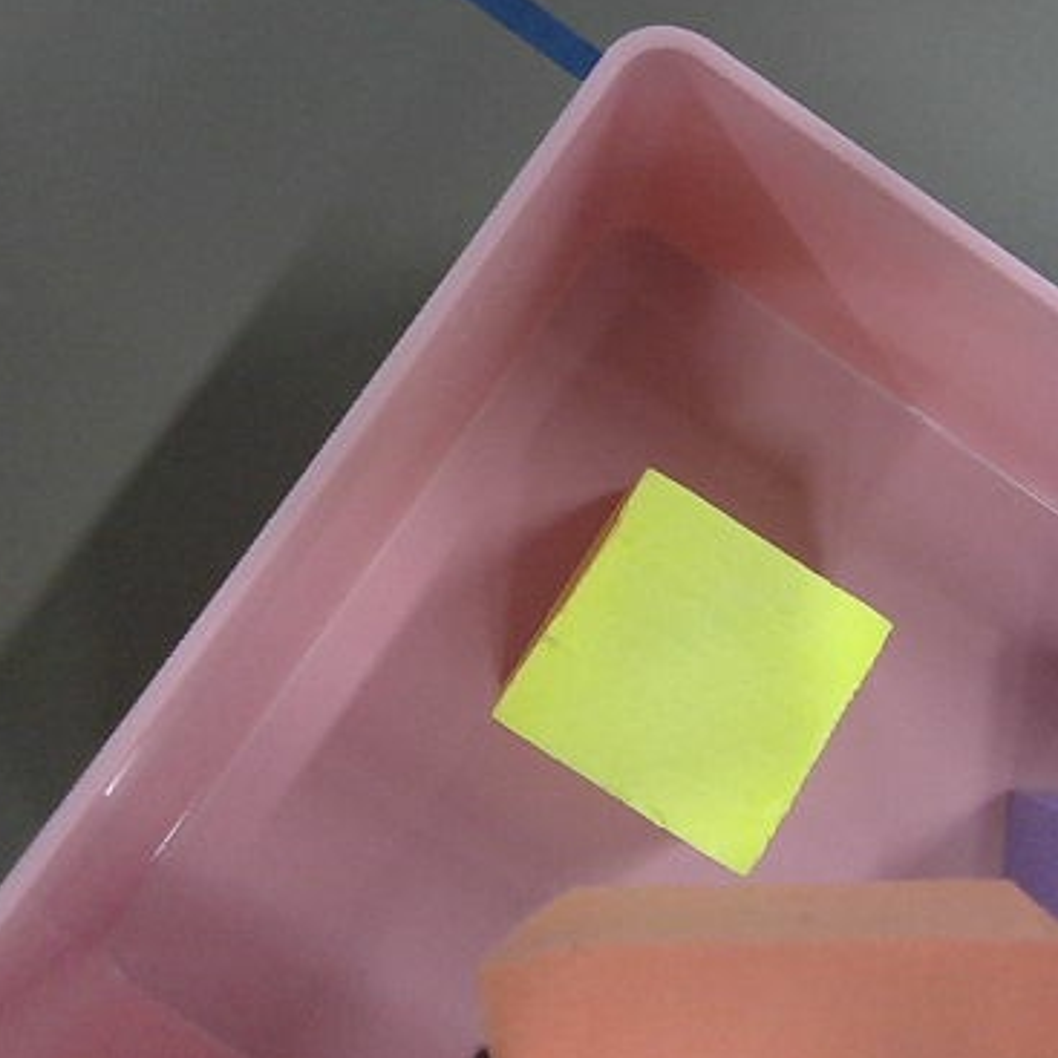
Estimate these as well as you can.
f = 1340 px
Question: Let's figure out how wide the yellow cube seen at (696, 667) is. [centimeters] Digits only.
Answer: 6.3

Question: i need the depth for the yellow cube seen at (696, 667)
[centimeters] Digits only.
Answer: 27.6

